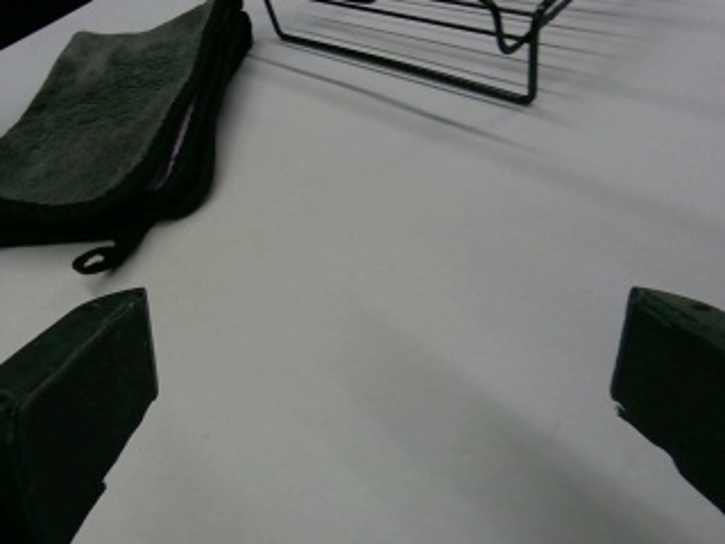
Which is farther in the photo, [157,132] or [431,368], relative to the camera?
[157,132]

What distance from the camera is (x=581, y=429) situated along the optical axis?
5.40 inches

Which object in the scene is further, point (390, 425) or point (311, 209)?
point (311, 209)

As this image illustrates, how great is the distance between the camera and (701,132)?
0.20m

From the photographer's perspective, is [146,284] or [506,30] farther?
[506,30]

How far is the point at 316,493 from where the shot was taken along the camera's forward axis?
14.1 centimetres

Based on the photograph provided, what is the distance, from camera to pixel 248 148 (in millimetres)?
264

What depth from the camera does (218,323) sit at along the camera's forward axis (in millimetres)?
190

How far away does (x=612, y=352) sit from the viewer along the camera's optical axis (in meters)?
0.15

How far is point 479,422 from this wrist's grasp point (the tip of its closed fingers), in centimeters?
5.8

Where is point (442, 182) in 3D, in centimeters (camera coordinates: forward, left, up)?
(21.2, -3.4, 3.8)

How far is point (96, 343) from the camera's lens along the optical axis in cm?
7.1

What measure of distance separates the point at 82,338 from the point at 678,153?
0.692 feet

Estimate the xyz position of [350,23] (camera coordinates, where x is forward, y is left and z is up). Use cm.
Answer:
(33.2, 0.9, 16.8)

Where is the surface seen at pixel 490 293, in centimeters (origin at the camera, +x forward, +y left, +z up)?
(17.2, -4.4, -0.7)

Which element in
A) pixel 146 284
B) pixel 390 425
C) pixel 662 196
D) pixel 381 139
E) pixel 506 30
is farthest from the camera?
pixel 506 30

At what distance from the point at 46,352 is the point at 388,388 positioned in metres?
0.11

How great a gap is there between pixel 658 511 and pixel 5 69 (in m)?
0.58

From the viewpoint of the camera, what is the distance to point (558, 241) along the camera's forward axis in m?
0.18

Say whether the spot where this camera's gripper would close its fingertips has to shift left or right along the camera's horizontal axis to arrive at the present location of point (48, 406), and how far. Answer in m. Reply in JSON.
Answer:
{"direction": "left", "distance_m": 0.043}

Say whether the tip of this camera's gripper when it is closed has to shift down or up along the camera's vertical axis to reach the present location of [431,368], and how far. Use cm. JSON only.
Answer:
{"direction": "down", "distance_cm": 2.4}

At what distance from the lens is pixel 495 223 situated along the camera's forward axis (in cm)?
19.1

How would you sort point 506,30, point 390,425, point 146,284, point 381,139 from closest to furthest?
point 390,425 → point 146,284 → point 381,139 → point 506,30

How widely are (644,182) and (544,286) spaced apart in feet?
0.20

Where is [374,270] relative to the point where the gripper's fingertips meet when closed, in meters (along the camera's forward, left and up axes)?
(0.077, -0.002, 0.007)

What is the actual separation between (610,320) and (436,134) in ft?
0.39

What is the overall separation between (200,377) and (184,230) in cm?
8.5
